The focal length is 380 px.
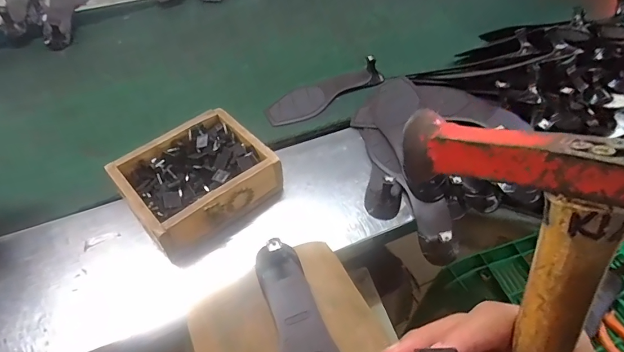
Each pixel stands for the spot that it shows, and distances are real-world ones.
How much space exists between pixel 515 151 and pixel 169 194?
0.431 m

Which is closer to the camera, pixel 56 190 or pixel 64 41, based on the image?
pixel 56 190

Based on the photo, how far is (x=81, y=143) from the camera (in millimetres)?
645

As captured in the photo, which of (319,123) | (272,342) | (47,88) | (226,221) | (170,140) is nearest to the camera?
(272,342)

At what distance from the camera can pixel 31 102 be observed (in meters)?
0.724

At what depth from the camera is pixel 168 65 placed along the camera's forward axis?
0.780 metres

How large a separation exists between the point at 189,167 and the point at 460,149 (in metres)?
0.421

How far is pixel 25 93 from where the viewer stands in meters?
0.749

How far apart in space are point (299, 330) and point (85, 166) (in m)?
0.457

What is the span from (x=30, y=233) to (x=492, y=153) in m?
0.549

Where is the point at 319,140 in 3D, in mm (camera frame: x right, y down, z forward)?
(13, -58, 631)

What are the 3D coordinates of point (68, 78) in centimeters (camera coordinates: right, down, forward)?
(-49.6, -19.8, 77.3)

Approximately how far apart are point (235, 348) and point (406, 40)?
2.491 ft

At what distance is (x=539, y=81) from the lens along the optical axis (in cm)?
54.5

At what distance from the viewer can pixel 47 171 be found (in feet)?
1.969

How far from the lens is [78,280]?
0.457 meters

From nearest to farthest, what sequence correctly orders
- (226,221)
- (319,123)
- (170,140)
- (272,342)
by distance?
(272,342) → (226,221) → (170,140) → (319,123)

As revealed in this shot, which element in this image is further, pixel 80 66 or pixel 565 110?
pixel 80 66

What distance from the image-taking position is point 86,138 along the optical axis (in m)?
0.653

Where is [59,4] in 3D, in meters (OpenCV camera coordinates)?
(-0.582, -0.396, 0.877)

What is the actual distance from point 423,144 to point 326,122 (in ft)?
1.606

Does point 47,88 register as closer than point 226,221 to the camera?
No

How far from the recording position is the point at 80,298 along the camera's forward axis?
0.446m
